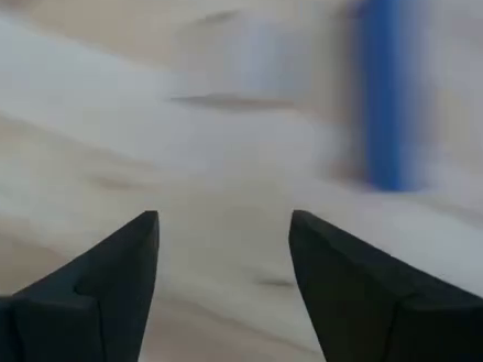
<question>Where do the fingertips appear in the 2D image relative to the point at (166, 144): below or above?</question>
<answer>Below.</answer>
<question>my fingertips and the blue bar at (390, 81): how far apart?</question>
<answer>Approximately 10 centimetres.</answer>
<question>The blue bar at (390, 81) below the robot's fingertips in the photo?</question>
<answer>No.</answer>
